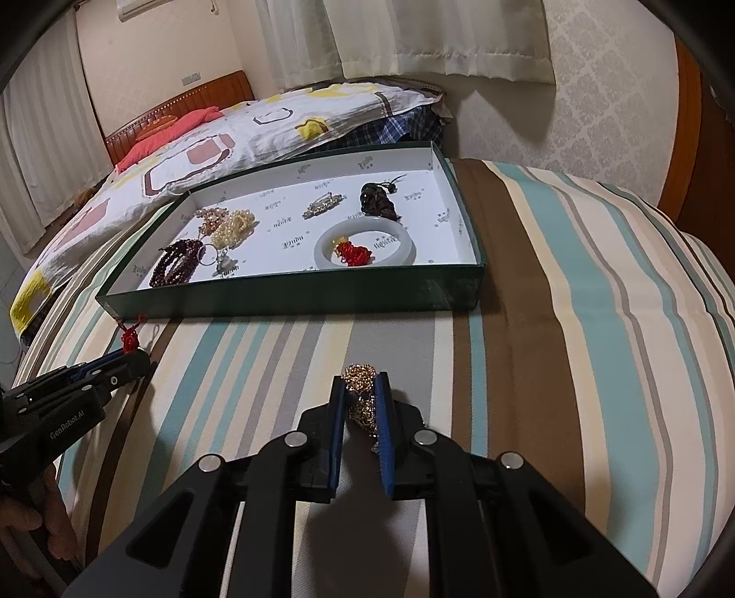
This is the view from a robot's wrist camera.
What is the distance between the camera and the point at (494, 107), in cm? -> 57.0 centimetres
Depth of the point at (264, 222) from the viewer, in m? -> 0.256 metres
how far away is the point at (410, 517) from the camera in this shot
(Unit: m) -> 0.091 metres
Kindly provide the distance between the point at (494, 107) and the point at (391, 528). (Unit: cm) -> 91.0 centimetres
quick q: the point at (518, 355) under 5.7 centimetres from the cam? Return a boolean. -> false
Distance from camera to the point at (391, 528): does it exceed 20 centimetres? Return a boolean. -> false
